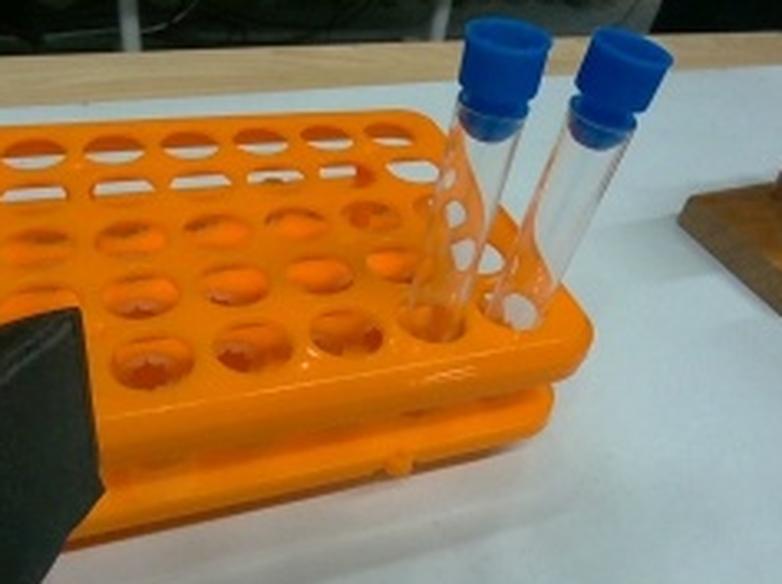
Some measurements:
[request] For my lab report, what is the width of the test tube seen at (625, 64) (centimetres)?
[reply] 1.4 centimetres
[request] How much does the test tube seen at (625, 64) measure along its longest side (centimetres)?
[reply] 7.4 centimetres
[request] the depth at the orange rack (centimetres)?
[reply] 19.9 centimetres
